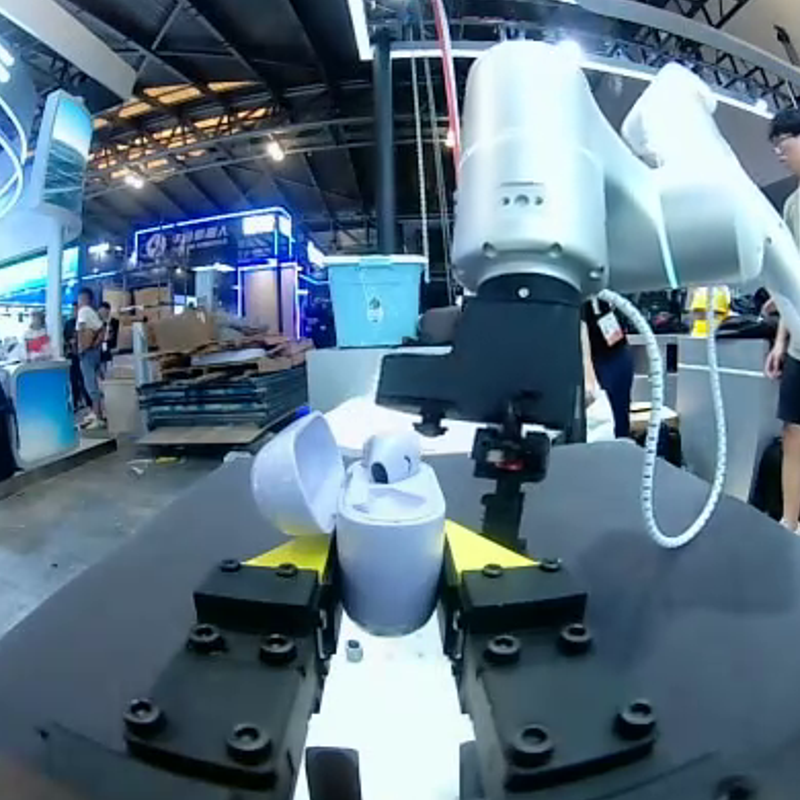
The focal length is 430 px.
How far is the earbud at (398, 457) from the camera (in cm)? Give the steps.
Actual span ≈ 1.3 cm
Endpoints: (364, 457), (419, 457)
Span in the image = 419 − 364 = 55 px
Depth = focal length × actual span ÷ span in the image = 430 × 1.3 ÷ 55 = 10.2 cm
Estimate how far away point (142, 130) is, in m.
4.947
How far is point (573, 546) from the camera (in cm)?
34.2
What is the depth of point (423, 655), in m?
0.214
